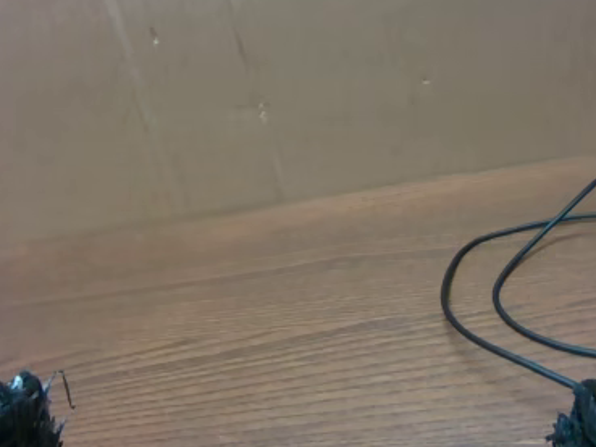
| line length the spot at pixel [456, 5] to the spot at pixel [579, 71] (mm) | 150 |
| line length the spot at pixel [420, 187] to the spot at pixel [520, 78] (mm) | 160 |
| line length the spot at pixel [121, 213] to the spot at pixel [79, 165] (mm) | 82 |
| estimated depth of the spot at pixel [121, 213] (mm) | 712 |
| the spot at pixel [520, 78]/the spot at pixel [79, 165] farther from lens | spot at pixel [79, 165] |
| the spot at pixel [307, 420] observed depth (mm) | 338 |
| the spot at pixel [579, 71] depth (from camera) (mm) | 541 |
